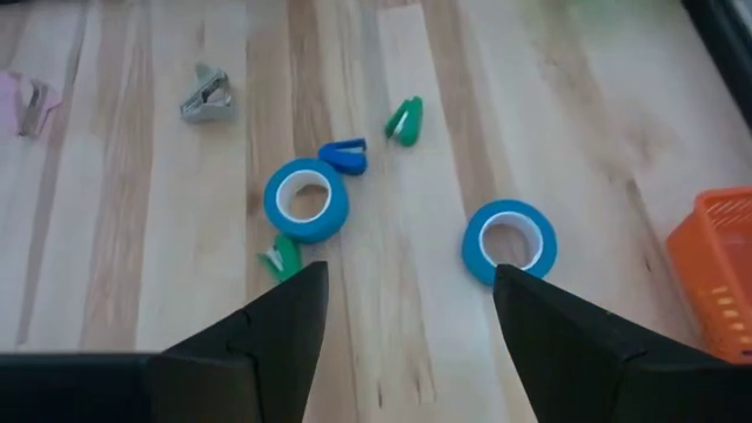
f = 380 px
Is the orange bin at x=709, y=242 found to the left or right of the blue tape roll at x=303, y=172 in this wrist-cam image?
Right.
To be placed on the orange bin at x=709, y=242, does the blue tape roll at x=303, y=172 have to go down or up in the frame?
Down.
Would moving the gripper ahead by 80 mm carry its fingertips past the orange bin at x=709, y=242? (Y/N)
N.
